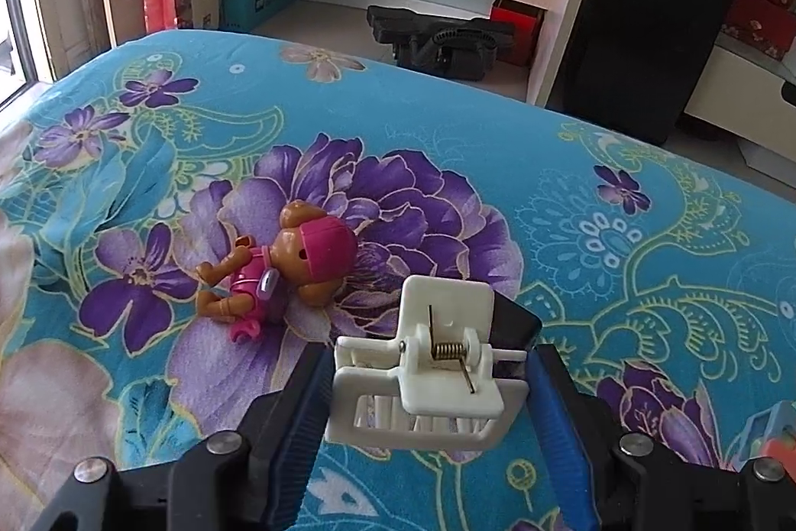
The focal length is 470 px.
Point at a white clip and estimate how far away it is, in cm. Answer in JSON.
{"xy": [422, 390], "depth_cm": 9.9}
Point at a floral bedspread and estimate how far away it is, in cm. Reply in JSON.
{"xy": [723, 296], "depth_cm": 26.4}
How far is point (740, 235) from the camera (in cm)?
30.5
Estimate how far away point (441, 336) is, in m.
0.107
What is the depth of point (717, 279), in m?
0.273
